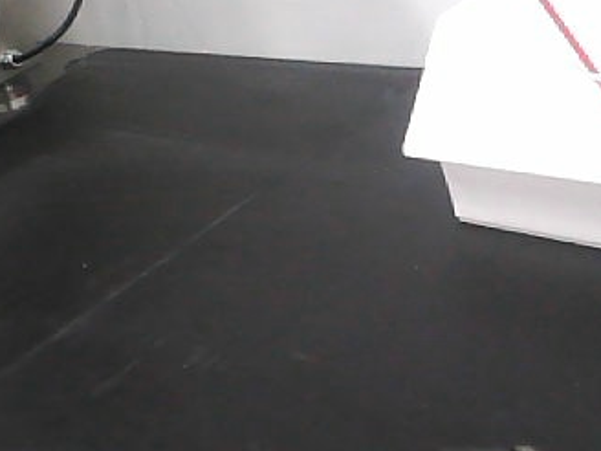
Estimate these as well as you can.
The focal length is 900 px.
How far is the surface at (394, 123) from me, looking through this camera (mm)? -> 710 millimetres
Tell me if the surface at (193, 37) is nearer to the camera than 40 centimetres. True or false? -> False
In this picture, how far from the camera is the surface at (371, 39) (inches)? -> 30.9 inches
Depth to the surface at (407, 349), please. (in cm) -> 44.5 centimetres
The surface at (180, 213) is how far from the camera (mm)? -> 641 millimetres
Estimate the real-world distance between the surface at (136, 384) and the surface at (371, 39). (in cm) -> 42.7 centimetres
